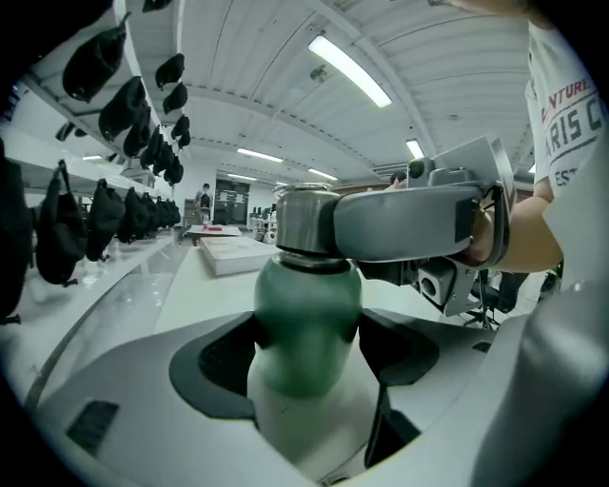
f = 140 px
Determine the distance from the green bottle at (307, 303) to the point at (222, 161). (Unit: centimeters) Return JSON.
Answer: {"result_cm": 580.2}
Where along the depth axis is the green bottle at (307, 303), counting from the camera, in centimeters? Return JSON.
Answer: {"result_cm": 7.7}
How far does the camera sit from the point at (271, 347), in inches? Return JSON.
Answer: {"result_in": 3.4}
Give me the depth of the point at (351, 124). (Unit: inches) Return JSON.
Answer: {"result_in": 89.3}
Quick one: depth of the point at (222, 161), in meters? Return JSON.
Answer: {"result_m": 4.194}
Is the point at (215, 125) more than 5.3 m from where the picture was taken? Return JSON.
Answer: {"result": false}
